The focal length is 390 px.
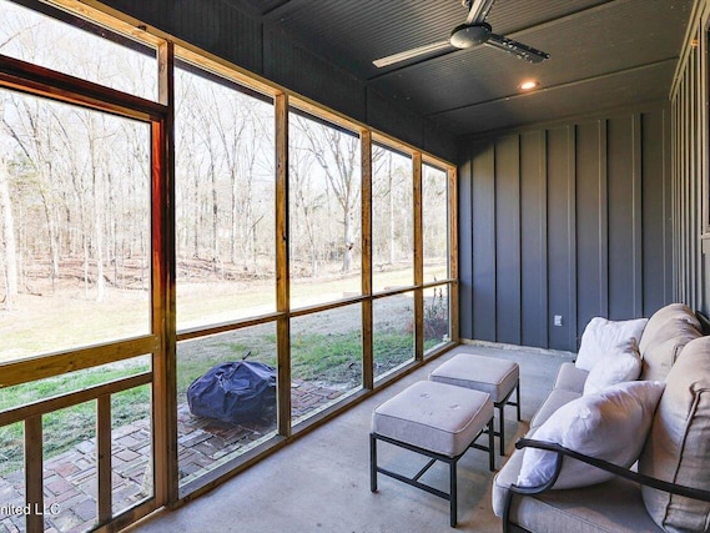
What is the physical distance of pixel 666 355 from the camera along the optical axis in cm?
186

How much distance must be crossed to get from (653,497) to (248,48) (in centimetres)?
304

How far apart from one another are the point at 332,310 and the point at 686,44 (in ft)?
11.6

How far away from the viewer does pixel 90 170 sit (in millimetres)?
1951

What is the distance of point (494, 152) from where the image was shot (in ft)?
18.1

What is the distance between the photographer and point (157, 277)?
2165 mm

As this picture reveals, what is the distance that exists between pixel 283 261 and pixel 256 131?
95cm

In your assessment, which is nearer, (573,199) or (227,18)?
(227,18)

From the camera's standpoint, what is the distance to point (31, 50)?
1.71 metres

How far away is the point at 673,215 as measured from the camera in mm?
4384

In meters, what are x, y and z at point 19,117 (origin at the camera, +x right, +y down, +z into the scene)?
(-1.46, -0.65, 1.70)

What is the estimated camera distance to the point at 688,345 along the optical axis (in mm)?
1689

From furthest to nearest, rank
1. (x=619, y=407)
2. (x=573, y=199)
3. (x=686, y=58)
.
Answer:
(x=573, y=199)
(x=686, y=58)
(x=619, y=407)

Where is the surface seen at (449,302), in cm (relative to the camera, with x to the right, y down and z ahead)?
(139, 53, 580)

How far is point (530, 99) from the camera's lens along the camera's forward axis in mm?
4375

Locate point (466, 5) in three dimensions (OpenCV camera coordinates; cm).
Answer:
(71, -167, 253)

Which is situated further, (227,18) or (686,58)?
(686,58)

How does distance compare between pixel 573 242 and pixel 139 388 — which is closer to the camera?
pixel 139 388

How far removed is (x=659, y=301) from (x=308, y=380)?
417 centimetres

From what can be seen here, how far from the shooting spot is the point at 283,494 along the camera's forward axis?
2.29 metres

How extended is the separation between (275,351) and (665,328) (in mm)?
2448

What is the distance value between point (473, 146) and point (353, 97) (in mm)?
2675

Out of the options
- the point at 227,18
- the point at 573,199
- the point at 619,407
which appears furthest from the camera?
the point at 573,199
